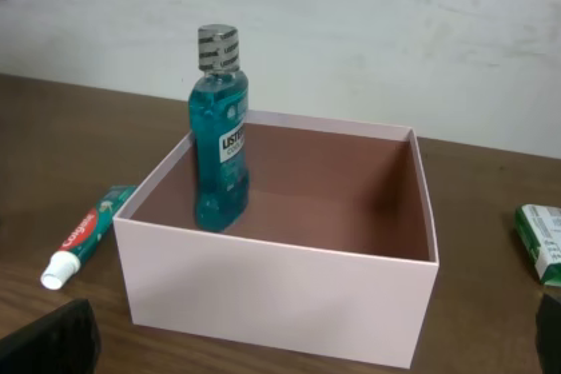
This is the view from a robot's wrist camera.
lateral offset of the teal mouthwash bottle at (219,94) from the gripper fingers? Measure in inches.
2.7 inches left
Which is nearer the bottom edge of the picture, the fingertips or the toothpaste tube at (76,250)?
the fingertips
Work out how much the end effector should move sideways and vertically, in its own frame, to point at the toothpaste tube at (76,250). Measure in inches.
7.1 inches left / 5.1 inches down
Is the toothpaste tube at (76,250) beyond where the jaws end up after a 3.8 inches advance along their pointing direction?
yes
